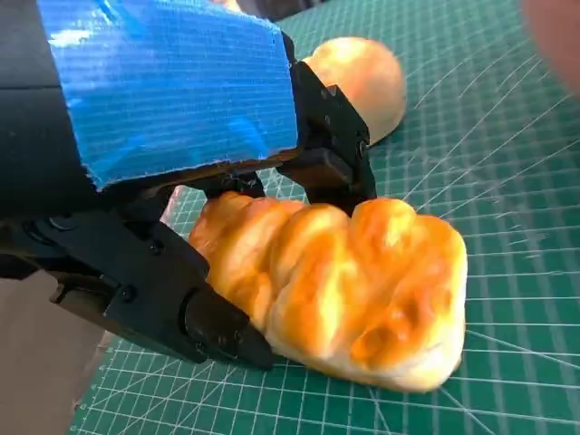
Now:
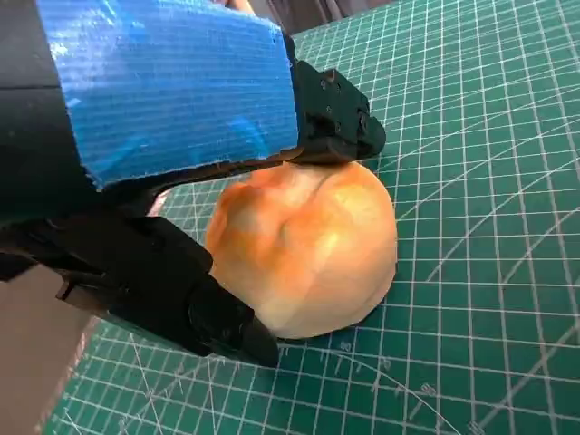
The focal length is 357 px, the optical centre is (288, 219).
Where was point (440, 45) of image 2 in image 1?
out of view
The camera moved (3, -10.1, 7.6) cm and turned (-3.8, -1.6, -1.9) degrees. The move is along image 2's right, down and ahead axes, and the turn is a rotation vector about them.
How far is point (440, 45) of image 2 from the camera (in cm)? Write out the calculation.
Match in image 1: out of view, so can't triangulate
Estimated depth ~ 20.8 cm
